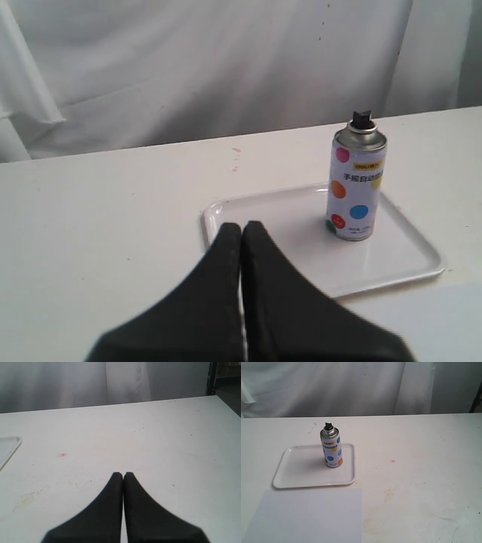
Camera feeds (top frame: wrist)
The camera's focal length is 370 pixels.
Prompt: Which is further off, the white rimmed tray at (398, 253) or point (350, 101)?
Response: Point (350, 101)

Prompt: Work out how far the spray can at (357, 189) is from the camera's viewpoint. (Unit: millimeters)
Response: About 435 millimeters

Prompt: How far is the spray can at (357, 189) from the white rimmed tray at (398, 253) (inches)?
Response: About 3.9 inches

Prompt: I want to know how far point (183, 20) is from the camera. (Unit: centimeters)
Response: About 74.9 centimeters

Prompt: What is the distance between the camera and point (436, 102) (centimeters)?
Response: About 91.7 centimeters

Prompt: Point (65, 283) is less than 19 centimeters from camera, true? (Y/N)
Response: N

